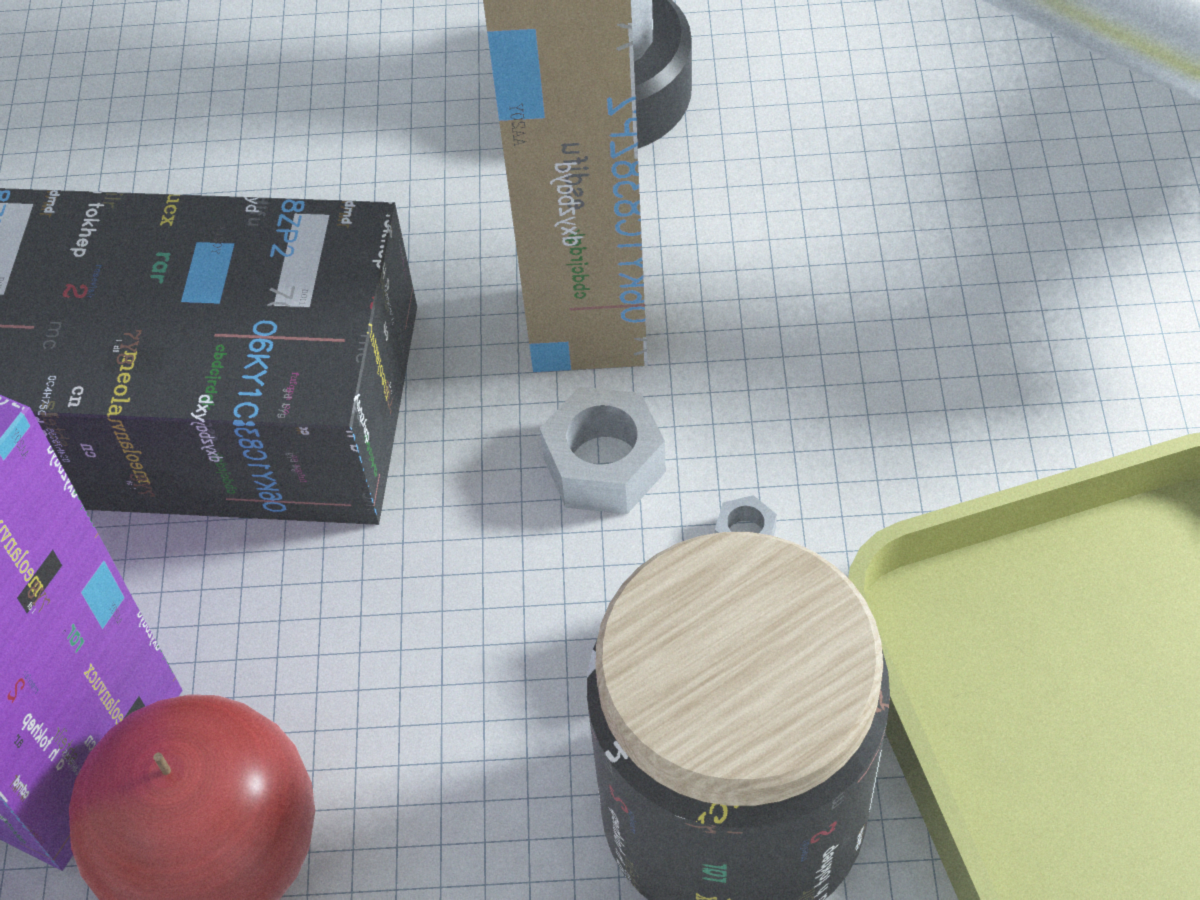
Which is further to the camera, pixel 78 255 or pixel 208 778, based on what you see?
pixel 78 255

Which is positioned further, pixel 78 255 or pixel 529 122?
pixel 78 255

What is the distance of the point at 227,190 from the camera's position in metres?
0.747

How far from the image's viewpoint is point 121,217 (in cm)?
66.0

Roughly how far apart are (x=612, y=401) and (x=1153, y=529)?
192 millimetres

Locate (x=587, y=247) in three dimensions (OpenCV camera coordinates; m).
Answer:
(-0.004, -0.069, 0.630)

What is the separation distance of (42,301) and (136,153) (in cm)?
13.9

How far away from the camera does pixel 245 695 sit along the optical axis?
0.624 meters

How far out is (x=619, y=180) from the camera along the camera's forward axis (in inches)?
23.72

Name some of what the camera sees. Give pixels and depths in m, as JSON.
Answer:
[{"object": "jar", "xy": [737, 721], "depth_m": 0.490}]

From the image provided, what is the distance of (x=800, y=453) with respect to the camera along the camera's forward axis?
66.6cm

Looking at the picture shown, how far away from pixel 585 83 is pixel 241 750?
0.225 meters

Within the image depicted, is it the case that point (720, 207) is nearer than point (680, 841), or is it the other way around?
point (680, 841)

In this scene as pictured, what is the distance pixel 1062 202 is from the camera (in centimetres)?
72.3

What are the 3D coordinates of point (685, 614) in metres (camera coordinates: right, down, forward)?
(0.023, 0.045, 0.508)

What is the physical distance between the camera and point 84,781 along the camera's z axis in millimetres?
548

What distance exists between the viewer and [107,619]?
56.1 centimetres
